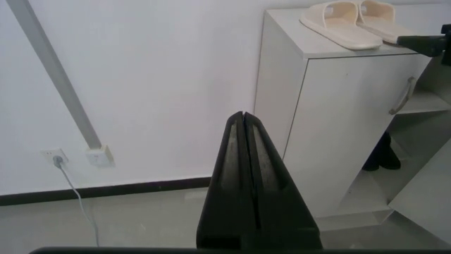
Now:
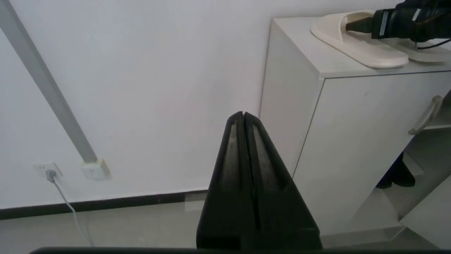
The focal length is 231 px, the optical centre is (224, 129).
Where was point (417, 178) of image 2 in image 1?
[403, 162]
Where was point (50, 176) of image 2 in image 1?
[57, 161]
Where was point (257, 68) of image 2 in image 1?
[252, 58]
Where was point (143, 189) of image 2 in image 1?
[145, 176]
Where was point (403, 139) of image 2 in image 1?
[384, 118]
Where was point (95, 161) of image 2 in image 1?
[99, 147]
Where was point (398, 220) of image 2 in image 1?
[387, 203]
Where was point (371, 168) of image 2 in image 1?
[357, 148]
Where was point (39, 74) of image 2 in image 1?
[50, 62]
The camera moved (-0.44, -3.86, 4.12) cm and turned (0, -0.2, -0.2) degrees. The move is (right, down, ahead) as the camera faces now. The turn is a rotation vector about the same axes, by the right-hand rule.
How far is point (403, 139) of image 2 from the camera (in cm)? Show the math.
In image 1: (384, 118)
Lens distortion: small
Corrected for the turn = (384, 118) rotated by (0, 0.2, 0.2) degrees = (385, 119)
Shift in y = 119 - 139 = -20 px
Pixels from centre = 119 - 129 = -10 px
Depth = (focal length * move down - pixels from centre * move ahead) / shift = (231 * (-3.86) - (-10) * 4.12) / (-20) = (-891.66 - (-41.2)) / (-20) = -850.46 / (-20) = 42.5 cm
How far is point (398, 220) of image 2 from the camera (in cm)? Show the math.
In image 1: (387, 203)
Lens distortion: small
Corrected for the turn = (387, 203) rotated by (0, 0.2, 0.2) degrees = (388, 204)
Shift in y = 204 - 220 = -16 px
Pixels from centre = 204 - 129 = 75 px
Depth = (focal length * move down - pixels from centre * move ahead) / shift = (231 * (-3.86) - 75 * 4.12) / (-16) = (-891.66 - 309) / (-16) = -1200.66 / (-16) = 75.0 cm
